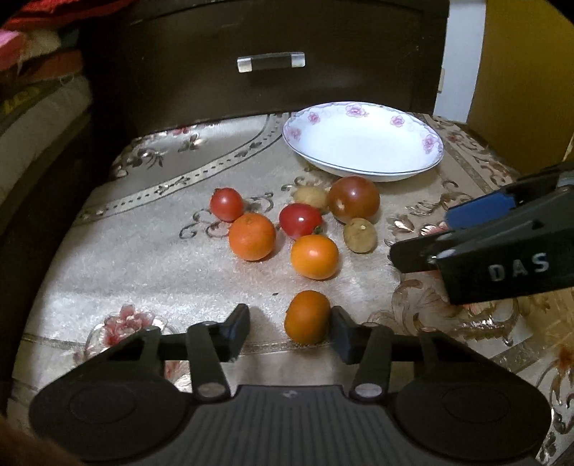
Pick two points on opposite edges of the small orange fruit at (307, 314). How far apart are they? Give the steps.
Physical size ≈ 3.1 cm
Endpoints: (301, 344), (313, 290)
Apparent size = √((313 - 301)² + (344 - 290)²) = 55 px
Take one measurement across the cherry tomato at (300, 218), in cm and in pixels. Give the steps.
Physical size ≈ 3.2 cm
Endpoints: (280, 225), (321, 212)
Apparent size = √((321 - 280)² + (225 - 212)²) = 43 px
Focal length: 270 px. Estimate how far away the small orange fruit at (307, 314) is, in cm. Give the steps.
Depth = focal length × physical size / apparent size = 270 × 3.1 / 55 = 15.2 cm
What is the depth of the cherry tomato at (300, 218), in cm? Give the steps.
Depth = focal length × physical size / apparent size = 270 × 3.2 / 43 = 20.1 cm
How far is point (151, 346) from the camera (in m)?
0.078
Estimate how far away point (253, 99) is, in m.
0.341
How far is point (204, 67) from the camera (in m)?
0.292
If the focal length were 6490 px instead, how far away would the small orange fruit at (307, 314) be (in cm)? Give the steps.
Depth = focal length × physical size / apparent size = 6490 × 3.1 / 55 = 365.8 cm
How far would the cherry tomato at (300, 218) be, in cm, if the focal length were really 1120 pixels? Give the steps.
Depth = focal length × physical size / apparent size = 1120 × 3.2 / 43 = 83.3 cm
